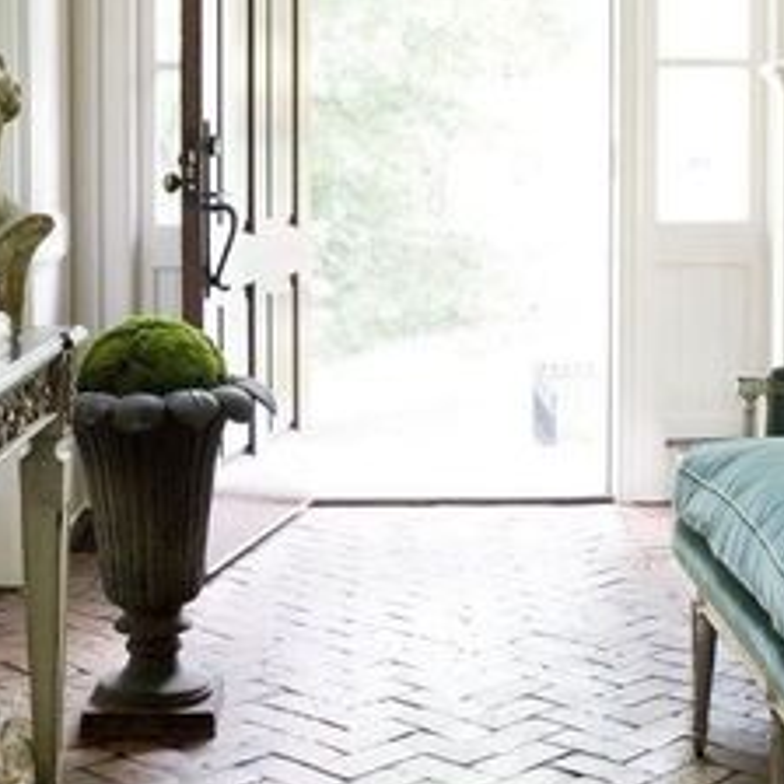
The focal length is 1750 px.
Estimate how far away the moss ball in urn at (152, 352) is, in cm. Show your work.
Edges: (76, 376), (227, 369)
True size ≈ 30.8 cm
Size in pixels = √((227 − 76)² + (376 − 369)²) = 151 px
Distance = focal length × true size / size in pixels = 1750 × 30.8 / 151 = 357.0 cm
